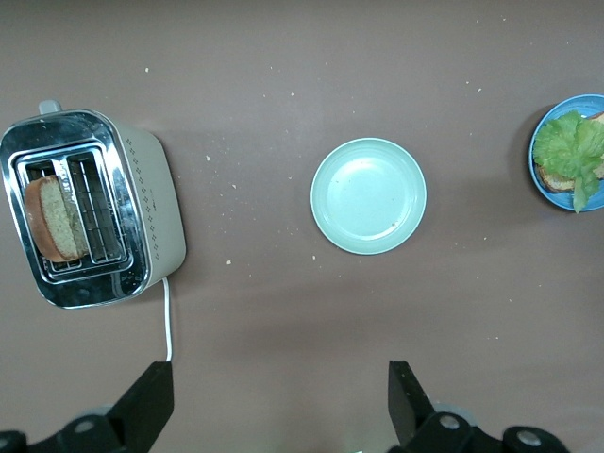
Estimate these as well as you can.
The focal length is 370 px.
Q: Would it be wrong to say the toaster is in the right half of the picture?
a: no b: yes
A: b
Q: If a tool sits on the right side of the toaster in the camera's view and pushes it sideways, will the toaster move away from the gripper?
a: yes b: no
A: a
